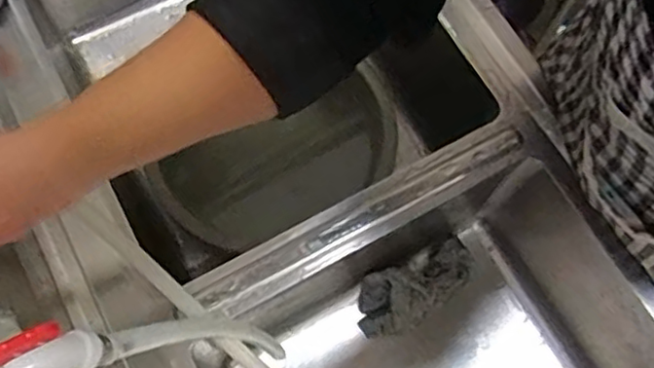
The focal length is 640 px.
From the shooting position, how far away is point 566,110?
637 mm

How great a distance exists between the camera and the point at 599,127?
0.49 metres

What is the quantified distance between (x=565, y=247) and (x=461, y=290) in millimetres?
179

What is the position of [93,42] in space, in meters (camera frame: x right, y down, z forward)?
(-0.359, -0.218, 0.982)

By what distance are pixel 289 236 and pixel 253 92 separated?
0.27m

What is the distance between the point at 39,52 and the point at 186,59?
0.45 metres

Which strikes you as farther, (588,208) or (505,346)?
(505,346)

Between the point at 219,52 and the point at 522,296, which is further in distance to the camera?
the point at 522,296

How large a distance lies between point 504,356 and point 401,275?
0.607 feet

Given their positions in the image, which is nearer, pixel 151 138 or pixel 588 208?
pixel 151 138

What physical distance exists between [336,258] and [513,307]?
348mm

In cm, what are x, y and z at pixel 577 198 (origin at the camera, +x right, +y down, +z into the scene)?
(25.7, 1.4, 65.2)

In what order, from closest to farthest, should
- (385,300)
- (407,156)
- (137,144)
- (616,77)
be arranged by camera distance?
1. (616,77)
2. (137,144)
3. (385,300)
4. (407,156)

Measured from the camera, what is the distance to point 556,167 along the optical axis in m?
0.66

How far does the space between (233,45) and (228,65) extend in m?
0.01

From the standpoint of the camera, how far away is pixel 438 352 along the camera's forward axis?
85.2 cm

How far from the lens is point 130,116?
0.37m

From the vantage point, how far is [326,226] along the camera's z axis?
2.124ft

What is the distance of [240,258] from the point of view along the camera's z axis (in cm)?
63.5

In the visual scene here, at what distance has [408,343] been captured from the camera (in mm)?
847

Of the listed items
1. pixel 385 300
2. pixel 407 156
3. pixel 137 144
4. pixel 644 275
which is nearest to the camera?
pixel 137 144

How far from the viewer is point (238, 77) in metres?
0.40

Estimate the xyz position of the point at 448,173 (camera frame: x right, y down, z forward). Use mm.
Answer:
(127, -11, 667)
